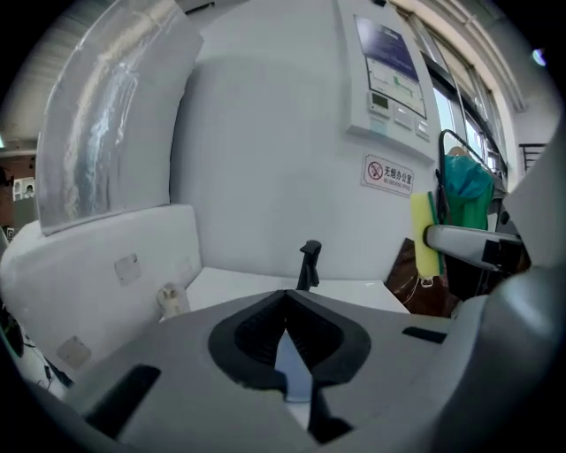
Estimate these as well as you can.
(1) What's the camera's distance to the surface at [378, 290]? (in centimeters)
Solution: Its depth is about 41.9 centimeters.
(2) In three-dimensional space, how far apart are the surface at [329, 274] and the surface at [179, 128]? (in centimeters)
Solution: About 80.3 centimeters.
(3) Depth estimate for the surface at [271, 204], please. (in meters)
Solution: It's 0.430 meters away.
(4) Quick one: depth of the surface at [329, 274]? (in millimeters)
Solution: About 482 millimeters.
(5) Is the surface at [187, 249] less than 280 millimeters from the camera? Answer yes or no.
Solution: No.
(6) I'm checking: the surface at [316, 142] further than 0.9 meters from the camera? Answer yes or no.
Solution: No.
